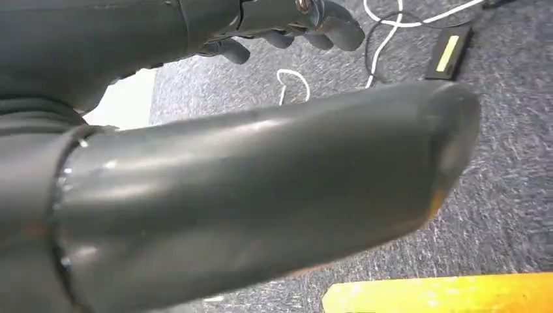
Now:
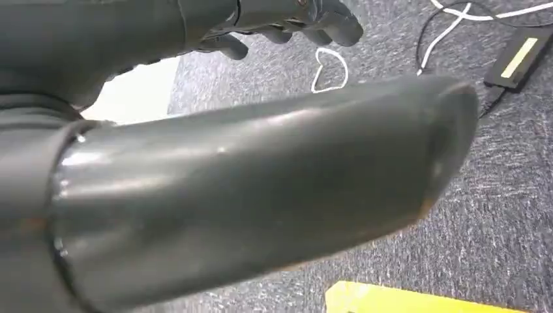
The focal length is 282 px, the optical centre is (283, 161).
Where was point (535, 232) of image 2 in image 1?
[490, 200]
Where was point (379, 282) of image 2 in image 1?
[369, 277]
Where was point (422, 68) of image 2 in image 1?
[372, 74]
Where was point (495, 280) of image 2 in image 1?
[467, 251]
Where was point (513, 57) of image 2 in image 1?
[443, 53]
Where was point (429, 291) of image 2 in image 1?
[414, 275]
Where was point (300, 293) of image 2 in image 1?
[298, 305]
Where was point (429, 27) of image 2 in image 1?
[372, 38]
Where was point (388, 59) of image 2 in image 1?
[342, 71]
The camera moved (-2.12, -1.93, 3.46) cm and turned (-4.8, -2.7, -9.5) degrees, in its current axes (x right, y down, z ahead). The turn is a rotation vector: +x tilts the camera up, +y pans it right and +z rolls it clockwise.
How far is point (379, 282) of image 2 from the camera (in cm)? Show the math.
Same point in image 1: (369, 277)
Lens distortion: small
Corrected for the turn = (369, 277) rotated by (4.8, 2.7, 9.5) degrees = (362, 265)
Disparity in x = 362 − 379 = -17 px
Pixels from centre = 362 − 283 = 79 px
Depth = (focal length × move right − pixels from centre × move ahead) ÷ disparity = (282 × (-2.12) − 79 × 3.46) ÷ (-17) = (-597.84 − 273.34) ÷ (-17) = -871.18 ÷ (-17) = 51.2 cm
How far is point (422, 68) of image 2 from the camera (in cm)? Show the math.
Same point in image 1: (372, 74)
Lens distortion: small
Corrected for the turn = (372, 74) rotated by (4.8, 2.7, 9.5) degrees = (405, 64)
Disparity in x = 405 − 422 = -17 px
Pixels from centre = 405 − 283 = 122 px
Depth = (focal length × move right − pixels from centre × move ahead) ÷ disparity = (282 × (-2.12) − 122 × 3.46) ÷ (-17) = (-597.84 − 422.12) ÷ (-17) = -1019.96 ÷ (-17) = 60.0 cm
